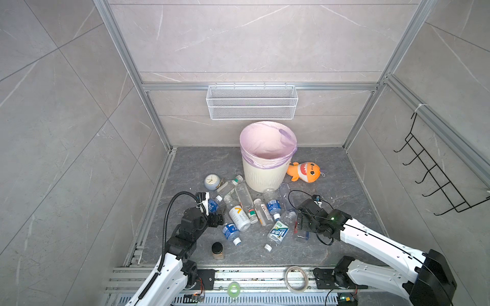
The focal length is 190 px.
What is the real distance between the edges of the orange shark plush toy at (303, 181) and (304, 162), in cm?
10.6
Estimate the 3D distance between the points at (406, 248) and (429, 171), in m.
0.42
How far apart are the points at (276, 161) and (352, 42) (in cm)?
60.9
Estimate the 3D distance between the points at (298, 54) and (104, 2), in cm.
76.8
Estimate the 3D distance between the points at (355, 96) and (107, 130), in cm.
117.5
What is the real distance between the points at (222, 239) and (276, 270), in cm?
26.9
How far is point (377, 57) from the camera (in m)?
0.85
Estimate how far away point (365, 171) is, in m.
1.11
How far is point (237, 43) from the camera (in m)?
0.79
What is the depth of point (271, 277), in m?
0.77
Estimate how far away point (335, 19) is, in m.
0.73
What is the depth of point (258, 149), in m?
1.05
